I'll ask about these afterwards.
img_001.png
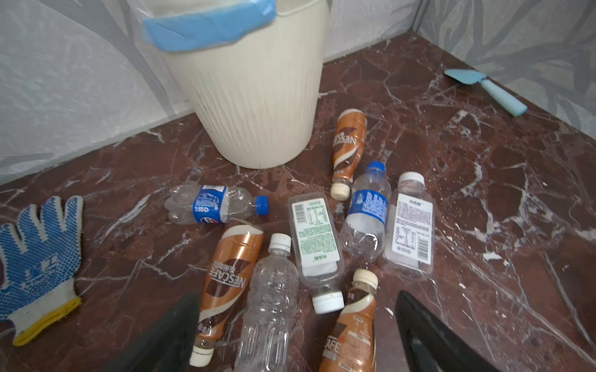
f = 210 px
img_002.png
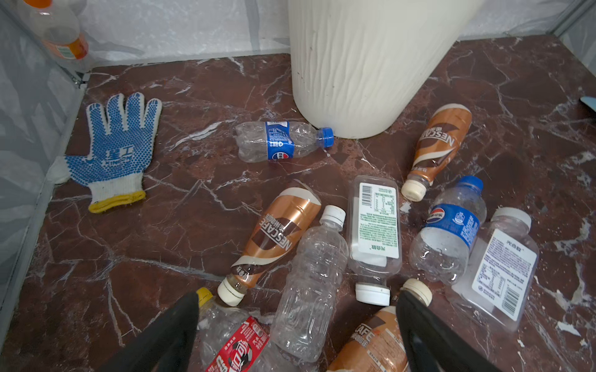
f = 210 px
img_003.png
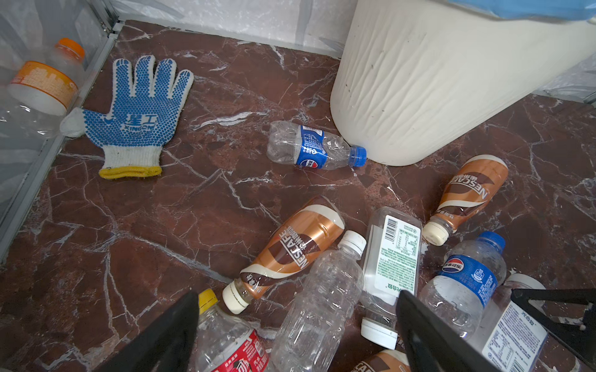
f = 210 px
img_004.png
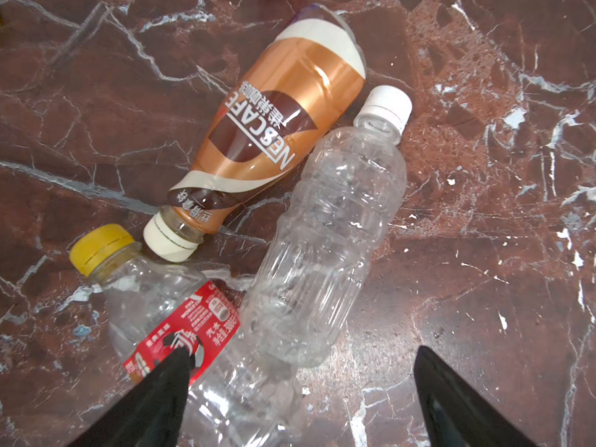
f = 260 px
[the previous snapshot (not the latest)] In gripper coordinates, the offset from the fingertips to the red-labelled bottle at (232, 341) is 6.1 cm to the left, 13.0 cm down and 5.7 cm forward.
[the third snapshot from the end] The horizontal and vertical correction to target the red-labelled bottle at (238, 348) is 5.6 cm to the left and 13.7 cm down.
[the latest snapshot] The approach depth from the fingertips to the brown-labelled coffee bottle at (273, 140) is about 8.4 cm.
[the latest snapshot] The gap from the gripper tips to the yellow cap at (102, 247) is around 12.3 cm.
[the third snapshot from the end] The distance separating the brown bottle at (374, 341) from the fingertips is 18.2 cm.
